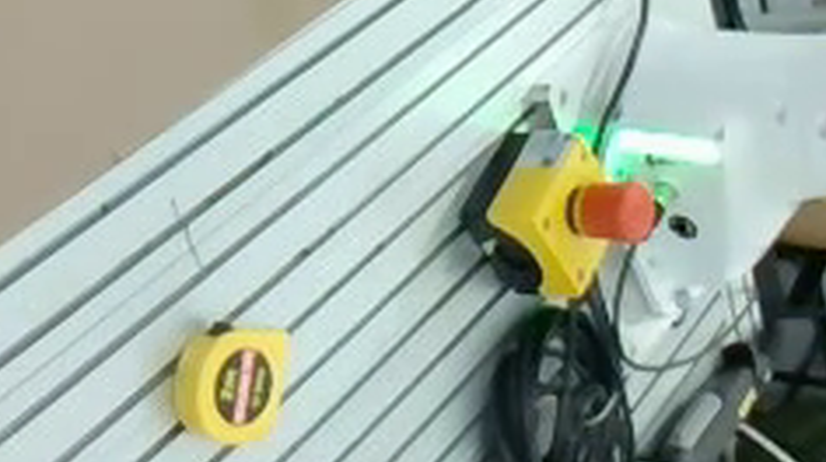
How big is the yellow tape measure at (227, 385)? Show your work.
Actual span ≈ 5.8 cm
Edge pixels: (221, 441), (235, 326)
Span in pixels = √((235 − 221)² + (441 − 326)²) = 116 px
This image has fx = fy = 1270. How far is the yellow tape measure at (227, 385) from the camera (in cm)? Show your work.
Depth = focal length × actual span ÷ span in pixels = 1270 × 5.8 ÷ 116 = 63.5 cm
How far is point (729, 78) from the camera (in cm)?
82.2
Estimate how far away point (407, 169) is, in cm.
74.9
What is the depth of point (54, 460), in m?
0.585
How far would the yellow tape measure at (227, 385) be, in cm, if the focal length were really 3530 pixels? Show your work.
Depth = focal length × actual span ÷ span in pixels = 3530 × 5.8 ÷ 116 = 176.5 cm
